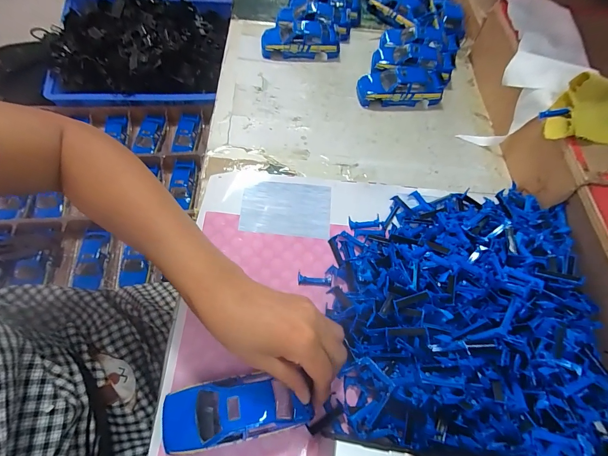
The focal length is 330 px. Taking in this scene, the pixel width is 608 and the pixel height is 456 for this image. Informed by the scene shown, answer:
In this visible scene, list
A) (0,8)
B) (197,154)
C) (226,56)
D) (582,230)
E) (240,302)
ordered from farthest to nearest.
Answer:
(0,8) → (197,154) → (226,56) → (582,230) → (240,302)

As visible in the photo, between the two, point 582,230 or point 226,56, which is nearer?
point 582,230

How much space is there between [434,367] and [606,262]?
20.7 cm

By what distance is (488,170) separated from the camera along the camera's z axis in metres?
0.47

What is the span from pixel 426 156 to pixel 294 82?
0.780ft

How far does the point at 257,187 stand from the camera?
411 millimetres

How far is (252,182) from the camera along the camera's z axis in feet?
1.36

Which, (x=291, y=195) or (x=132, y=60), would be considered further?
(x=132, y=60)

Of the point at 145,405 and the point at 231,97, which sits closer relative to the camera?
the point at 145,405

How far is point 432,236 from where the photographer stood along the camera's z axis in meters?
0.38

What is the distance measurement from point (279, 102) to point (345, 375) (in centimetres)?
39.0

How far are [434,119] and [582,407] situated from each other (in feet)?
1.29

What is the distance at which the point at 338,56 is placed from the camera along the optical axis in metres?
0.56

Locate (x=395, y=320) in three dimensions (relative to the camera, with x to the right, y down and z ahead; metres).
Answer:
(0.090, 0.093, 0.327)

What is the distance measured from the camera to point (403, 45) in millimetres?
550

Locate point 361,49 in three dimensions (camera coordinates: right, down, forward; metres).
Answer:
(0.100, -0.314, 0.588)

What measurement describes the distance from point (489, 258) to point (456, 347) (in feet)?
0.35

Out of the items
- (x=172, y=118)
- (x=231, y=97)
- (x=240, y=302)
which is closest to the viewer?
(x=240, y=302)

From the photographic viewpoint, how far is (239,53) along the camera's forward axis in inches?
21.79

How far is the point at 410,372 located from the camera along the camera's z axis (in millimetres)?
297

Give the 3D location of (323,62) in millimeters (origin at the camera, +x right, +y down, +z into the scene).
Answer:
(31, -276, 557)

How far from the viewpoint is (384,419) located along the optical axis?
295mm

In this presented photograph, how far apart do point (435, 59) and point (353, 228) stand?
32.3 centimetres
